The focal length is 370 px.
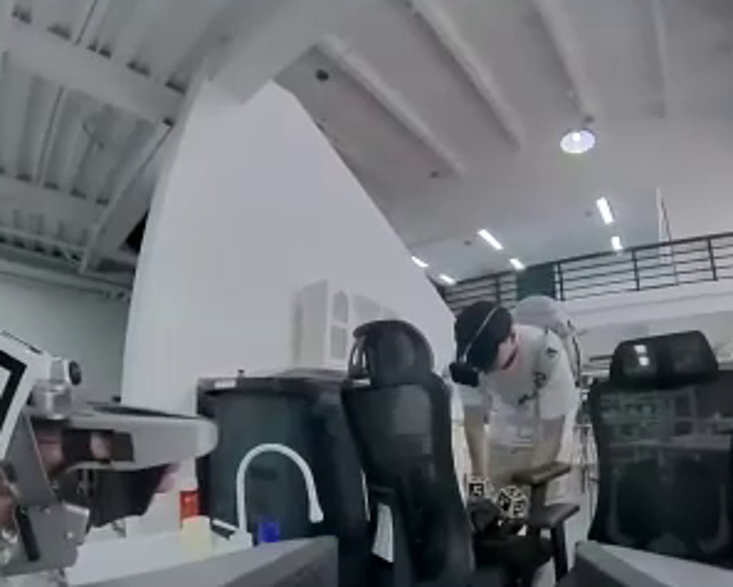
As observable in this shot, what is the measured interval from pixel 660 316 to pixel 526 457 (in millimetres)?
5109

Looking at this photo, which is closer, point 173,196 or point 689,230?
point 173,196

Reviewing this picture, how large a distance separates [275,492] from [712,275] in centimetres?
647.2

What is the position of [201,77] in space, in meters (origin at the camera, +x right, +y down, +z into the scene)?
(-0.837, -1.071, 1.758)

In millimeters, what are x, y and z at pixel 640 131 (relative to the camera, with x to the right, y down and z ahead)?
(4648, -3114, 5390)

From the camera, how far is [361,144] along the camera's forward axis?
713.3 centimetres

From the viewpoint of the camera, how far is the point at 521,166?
6.85 metres

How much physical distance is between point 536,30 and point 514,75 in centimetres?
89.3

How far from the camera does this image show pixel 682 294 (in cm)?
432.2

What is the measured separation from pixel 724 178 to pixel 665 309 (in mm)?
2550

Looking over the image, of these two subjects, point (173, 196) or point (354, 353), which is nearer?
point (354, 353)

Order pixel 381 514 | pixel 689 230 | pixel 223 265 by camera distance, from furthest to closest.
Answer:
pixel 689 230 > pixel 223 265 > pixel 381 514

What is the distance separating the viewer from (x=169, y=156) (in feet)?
5.42

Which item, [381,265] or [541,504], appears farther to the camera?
[381,265]

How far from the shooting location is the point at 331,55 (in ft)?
17.48

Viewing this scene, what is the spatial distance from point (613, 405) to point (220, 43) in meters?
2.39

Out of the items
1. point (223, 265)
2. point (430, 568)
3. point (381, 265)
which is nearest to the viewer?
point (430, 568)

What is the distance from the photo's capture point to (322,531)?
3.658 feet

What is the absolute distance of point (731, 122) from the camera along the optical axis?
4.29 meters

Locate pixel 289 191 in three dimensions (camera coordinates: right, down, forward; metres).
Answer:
(-0.625, -0.830, 3.079)

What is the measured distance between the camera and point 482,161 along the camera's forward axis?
7329 millimetres

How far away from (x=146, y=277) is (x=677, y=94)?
7141 millimetres

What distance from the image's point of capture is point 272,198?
2.89m
